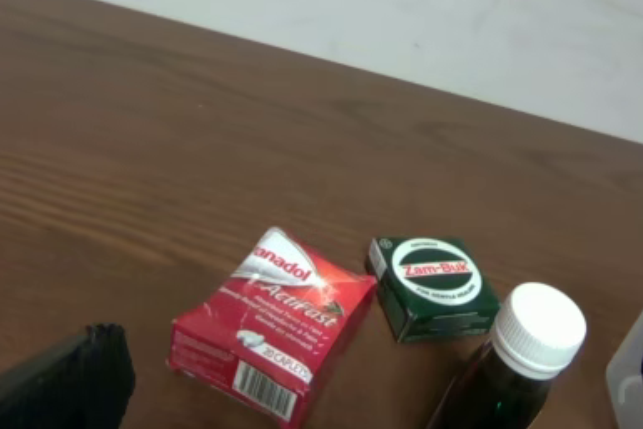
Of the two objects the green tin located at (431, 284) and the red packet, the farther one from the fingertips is the green tin.
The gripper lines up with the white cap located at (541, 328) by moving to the right.
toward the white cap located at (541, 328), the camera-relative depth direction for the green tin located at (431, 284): closer
